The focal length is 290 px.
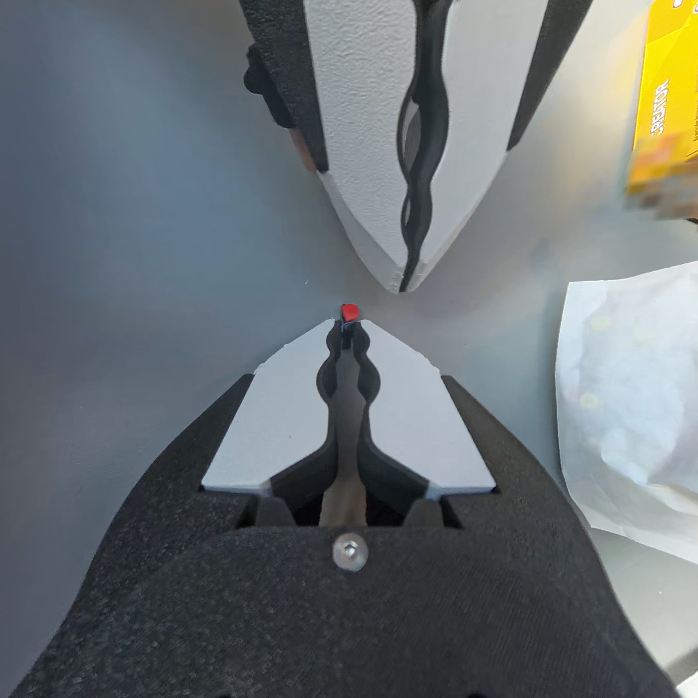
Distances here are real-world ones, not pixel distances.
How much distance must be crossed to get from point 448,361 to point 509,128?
0.099 metres

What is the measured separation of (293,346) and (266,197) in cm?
8.4

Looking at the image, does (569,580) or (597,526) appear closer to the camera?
(569,580)

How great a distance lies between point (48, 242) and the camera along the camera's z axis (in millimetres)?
126

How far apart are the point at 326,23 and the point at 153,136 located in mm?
113

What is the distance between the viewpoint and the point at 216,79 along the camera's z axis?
14.4cm

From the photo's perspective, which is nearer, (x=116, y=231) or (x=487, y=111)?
(x=487, y=111)

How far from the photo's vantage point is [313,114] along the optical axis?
7.7 centimetres

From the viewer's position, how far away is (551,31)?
7.6 centimetres

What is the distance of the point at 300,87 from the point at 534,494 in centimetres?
11.0

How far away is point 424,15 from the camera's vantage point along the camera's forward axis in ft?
0.257

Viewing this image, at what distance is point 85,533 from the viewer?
12.1 centimetres

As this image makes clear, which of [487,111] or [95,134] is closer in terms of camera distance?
[487,111]

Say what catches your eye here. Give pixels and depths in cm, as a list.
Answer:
- crumpled white paper bag (634,396): 12.9 cm
- yellow box (665,113): 16.9 cm
- grey table (132,226): 13.3 cm

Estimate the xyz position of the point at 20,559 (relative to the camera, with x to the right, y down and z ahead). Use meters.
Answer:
(-0.131, 0.084, 0.116)

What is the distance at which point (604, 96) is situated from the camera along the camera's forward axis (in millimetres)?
186

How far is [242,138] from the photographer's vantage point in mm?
144

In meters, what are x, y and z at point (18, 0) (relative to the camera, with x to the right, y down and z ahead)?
(-0.146, -0.155, 0.130)
